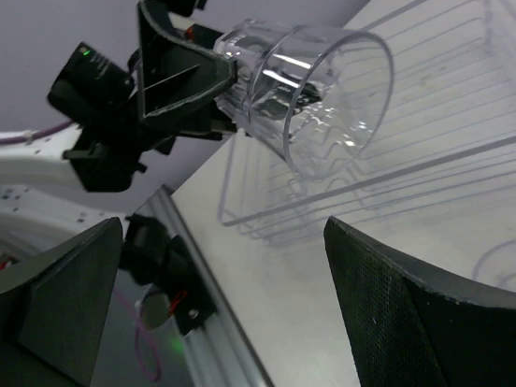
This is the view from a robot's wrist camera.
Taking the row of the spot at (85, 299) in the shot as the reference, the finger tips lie above it.
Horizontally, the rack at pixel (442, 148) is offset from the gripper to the right.
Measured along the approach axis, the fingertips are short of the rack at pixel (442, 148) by 248 mm.
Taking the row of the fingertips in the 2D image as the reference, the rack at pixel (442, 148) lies above it.
